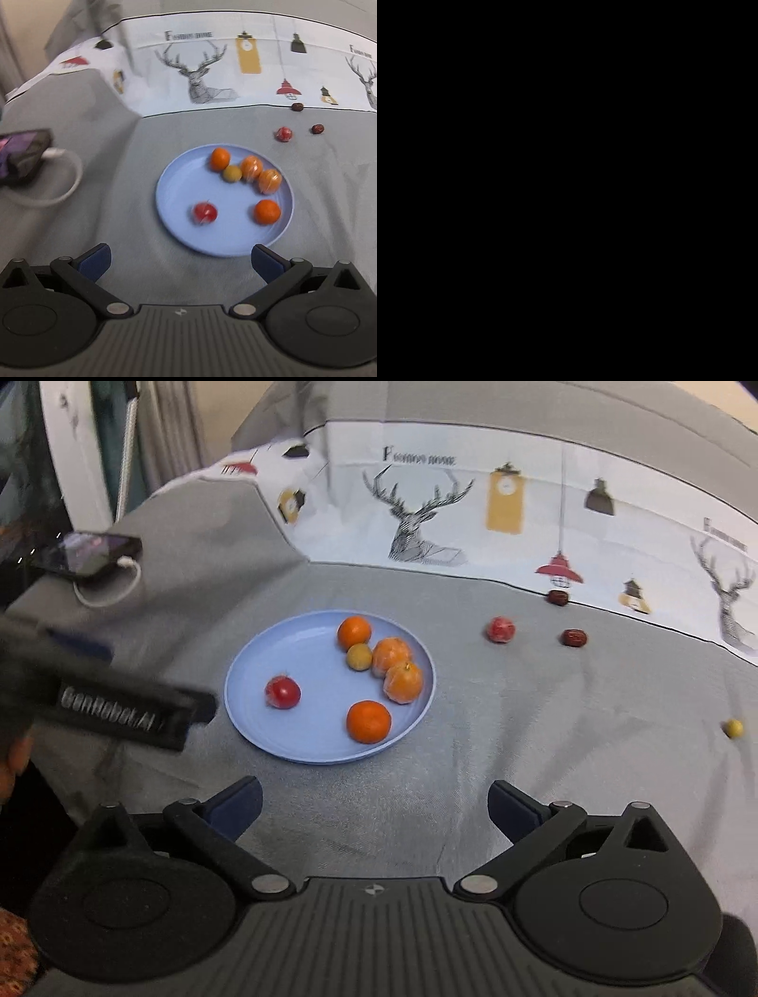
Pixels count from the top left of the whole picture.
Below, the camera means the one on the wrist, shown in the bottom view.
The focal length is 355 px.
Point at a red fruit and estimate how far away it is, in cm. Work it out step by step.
Position in the image: (283, 691)
Edge pixels: (283, 673), (283, 709)
Size in the image = 709 - 673 = 36 px
Physical size ≈ 3.2 cm
Depth = focal length × physical size / size in the image = 355 × 3.2 / 36 = 31.6 cm
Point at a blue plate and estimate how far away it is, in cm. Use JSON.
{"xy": [247, 683], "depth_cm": 33.4}
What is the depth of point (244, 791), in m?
0.11
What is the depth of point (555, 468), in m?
0.44
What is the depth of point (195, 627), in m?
0.36
